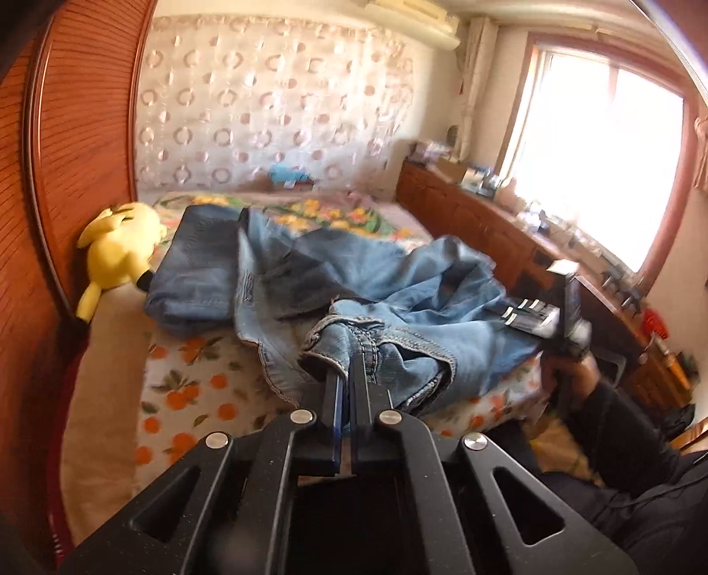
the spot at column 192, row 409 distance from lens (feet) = 0.8
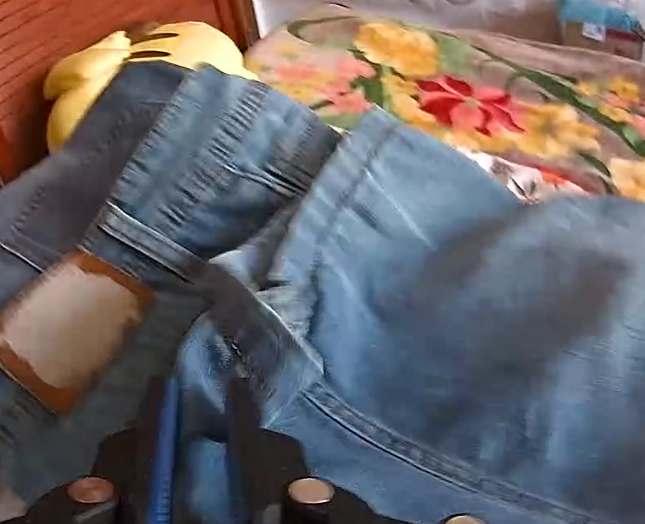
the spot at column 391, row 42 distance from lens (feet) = 3.5
